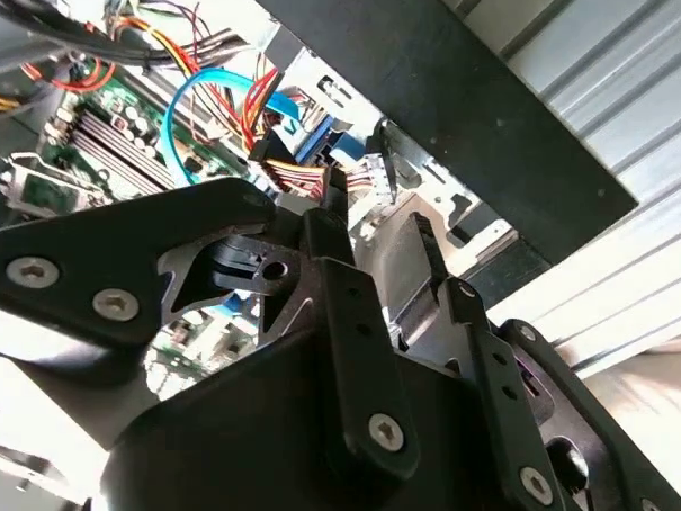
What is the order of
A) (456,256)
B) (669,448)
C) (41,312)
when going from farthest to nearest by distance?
(669,448) → (456,256) → (41,312)

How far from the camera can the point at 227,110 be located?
0.998ft

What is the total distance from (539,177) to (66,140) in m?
0.337

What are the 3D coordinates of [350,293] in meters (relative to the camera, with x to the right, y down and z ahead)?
(0.002, 0.008, 0.090)

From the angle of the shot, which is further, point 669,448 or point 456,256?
point 669,448

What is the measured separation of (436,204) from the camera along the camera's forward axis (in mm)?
177

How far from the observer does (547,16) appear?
268mm

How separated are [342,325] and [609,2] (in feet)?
0.952

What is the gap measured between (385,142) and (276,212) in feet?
0.199

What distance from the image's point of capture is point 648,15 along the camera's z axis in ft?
0.854

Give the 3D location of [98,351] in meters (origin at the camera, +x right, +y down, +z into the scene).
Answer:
(-0.035, 0.014, 0.064)

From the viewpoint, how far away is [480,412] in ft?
0.266

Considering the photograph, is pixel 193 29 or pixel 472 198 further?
pixel 193 29

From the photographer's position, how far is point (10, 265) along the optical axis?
2.55 inches

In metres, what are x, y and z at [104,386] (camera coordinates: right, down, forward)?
(-0.035, 0.020, 0.067)

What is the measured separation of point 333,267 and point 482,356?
36 mm

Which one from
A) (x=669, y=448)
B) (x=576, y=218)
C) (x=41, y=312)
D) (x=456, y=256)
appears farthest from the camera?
(x=669, y=448)

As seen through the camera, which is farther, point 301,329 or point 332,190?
point 332,190

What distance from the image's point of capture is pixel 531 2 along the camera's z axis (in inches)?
10.41

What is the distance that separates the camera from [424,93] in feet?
0.457

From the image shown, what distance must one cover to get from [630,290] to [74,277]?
1.376 feet

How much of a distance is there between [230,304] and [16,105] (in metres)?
0.225

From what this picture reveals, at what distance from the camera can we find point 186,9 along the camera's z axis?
0.943 feet
